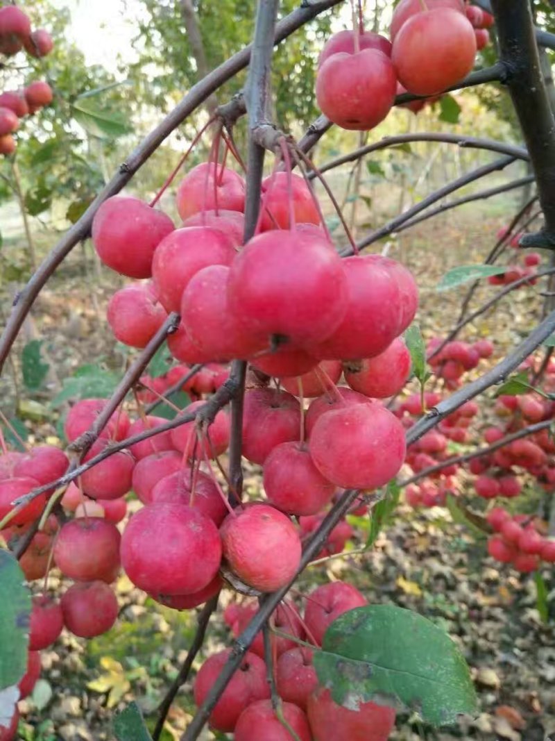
Query: Depth reading at the curved branch located at x=430, y=201 (centimeters)?
Result: 39.7 centimetres.
Query: The fruit stem located at x=180, y=163 farther than the ripe fruit with blush located at x=288, y=279 by (centimeters)?
Result: 5.8 centimetres.
Query: Does the green leaf located at x=395, y=664 sit beyond the 10 centimetres mark from the camera? (Y/N)
Result: Y.
Query: How far is the green leaf located at x=395, y=664 away from the ripe fruit with blush located at x=288, y=279 (centimeters)?
Result: 13.6 centimetres.
Query: closer to camera: point x=433, y=33 or point x=281, y=292?
Result: Point x=281, y=292.
